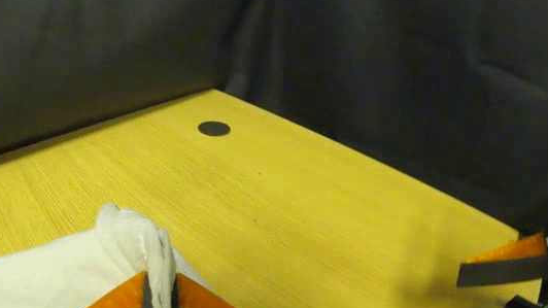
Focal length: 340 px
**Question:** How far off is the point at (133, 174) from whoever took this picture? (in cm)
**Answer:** It's about 38.5cm away.

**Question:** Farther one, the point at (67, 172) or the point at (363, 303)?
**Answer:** The point at (67, 172).

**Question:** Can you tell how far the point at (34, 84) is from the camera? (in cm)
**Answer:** It's roughly 32.9cm from the lens.

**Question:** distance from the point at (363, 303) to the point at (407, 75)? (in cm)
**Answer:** Roughly 58.2cm in a straight line.

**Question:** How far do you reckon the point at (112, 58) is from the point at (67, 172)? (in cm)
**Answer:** Estimated: 19.4cm.

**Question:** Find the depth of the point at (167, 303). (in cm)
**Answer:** The point at (167, 303) sits about 10.9cm away.

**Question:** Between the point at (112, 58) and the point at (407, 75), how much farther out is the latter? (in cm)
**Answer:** The point at (407, 75) sits 29.9cm further back.

